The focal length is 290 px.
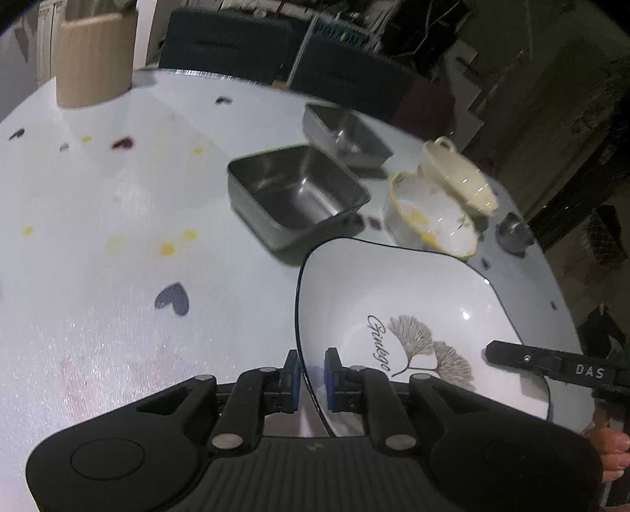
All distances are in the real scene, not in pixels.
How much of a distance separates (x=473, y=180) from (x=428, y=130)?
1.64m

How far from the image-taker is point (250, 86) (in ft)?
1.45

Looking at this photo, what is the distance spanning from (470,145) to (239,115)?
259.0cm

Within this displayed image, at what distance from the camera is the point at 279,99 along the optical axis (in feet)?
1.46

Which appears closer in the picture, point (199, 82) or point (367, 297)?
point (367, 297)

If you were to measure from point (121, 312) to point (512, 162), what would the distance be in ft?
9.99

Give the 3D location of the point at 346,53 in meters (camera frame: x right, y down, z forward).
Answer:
(0.096, -0.695, 0.667)

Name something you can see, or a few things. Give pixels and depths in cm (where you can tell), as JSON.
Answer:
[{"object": "white square plate", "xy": [414, 299], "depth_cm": 19.8}, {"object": "beige ribbed container", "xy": [94, 54]}]

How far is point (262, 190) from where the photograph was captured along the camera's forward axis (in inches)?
11.64

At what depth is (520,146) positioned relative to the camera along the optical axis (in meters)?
2.01

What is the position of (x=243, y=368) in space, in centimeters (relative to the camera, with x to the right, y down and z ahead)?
(-5.1, 5.8, 20.5)

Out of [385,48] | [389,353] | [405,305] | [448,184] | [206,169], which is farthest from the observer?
[385,48]

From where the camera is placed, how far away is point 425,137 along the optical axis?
5.928 ft

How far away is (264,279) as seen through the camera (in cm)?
25.0

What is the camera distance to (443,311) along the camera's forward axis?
202 millimetres

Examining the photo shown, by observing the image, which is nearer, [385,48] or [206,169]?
[206,169]

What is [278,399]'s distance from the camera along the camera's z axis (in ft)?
0.32

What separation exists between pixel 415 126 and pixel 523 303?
1.76 meters
